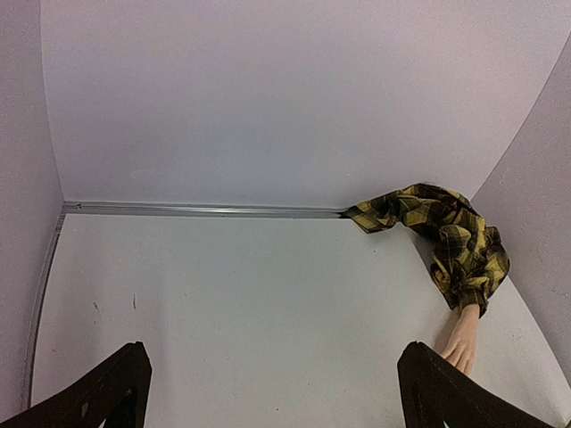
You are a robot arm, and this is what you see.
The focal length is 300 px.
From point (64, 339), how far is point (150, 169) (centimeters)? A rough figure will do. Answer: 34 cm
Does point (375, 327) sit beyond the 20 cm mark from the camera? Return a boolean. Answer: True
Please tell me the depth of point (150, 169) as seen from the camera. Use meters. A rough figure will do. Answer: 0.54 m
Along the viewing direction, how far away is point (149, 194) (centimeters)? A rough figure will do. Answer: 58 cm
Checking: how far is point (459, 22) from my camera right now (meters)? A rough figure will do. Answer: 0.45 m
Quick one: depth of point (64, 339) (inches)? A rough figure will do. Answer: 13 in
